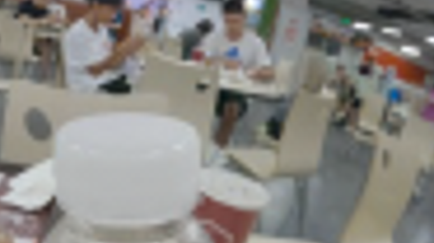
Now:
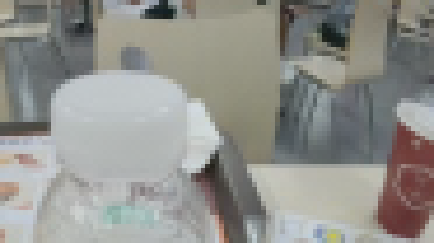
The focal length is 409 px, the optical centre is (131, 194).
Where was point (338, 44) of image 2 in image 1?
[276, 136]
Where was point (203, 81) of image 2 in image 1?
hidden
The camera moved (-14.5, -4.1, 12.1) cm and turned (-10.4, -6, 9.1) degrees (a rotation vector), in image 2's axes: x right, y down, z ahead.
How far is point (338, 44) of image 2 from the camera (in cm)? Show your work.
Same point in image 1: (276, 136)
Lens distortion: too large to triangulate
Depth by eye ≈ 218.7 cm
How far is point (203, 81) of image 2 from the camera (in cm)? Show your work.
Same point in image 1: hidden, so can't triangulate
Depth by eye ≈ 70.4 cm
